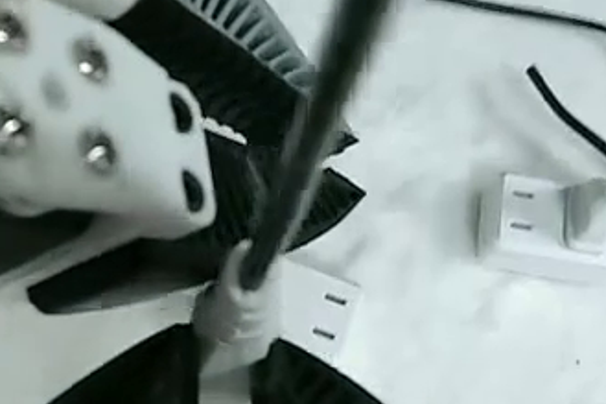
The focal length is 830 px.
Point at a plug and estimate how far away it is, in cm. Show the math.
Location: (520, 211)
Edge pixels: (556, 277), (571, 188)
Size in the image = sqrt((571 - 556)^2 + (277 - 188)^2) = 90 px
Physical size: about 3.0 cm
Depth = focal length * physical size / size in the image = 830 * 3.0 / 90 = 27.7 cm
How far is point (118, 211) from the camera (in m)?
0.10
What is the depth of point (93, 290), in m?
0.12
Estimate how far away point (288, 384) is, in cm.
12.4
